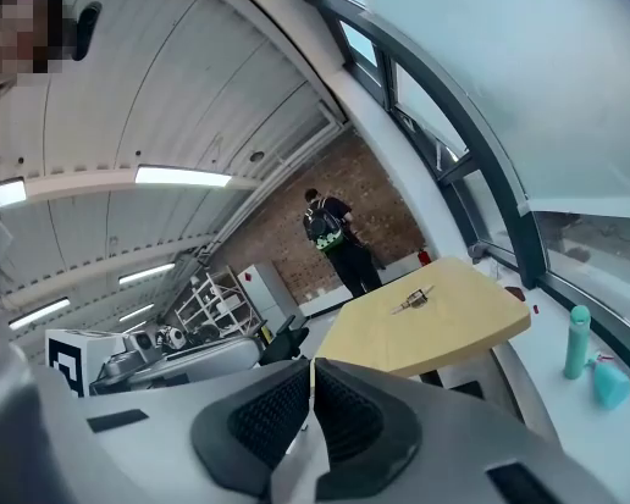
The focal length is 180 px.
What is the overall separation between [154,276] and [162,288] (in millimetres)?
919

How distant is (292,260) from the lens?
3.46 m

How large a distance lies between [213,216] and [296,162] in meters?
2.04

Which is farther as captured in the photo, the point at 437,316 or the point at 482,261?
the point at 482,261

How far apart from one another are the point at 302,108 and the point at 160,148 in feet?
5.96

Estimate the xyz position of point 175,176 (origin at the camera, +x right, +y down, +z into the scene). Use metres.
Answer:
(-1.427, -0.806, 1.578)

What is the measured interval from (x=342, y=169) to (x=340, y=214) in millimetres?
1090

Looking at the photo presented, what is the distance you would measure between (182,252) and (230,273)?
1288mm

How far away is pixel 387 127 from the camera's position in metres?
1.49

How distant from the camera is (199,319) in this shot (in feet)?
14.30

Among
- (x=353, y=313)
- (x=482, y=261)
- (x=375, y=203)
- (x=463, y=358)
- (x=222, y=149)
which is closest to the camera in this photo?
(x=463, y=358)

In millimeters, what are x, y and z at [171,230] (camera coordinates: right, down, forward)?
(-2655, -453, 2924)

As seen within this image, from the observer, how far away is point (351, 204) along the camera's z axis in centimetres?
281.4

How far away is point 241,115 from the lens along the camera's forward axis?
5.915 ft

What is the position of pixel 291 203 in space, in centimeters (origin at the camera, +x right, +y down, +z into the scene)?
(-41.7, -86.6, 321.1)

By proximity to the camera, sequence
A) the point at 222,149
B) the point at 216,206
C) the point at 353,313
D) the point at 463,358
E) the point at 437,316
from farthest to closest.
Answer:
the point at 216,206
the point at 222,149
the point at 353,313
the point at 437,316
the point at 463,358

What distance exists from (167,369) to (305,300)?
356.9cm

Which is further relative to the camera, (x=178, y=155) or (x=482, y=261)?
(x=178, y=155)

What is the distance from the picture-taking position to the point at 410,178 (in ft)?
4.94

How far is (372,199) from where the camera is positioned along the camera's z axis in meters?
2.68

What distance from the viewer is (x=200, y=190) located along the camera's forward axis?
258.7 cm

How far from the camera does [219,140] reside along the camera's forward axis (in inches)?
77.11

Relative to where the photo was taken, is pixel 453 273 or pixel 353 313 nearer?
pixel 453 273
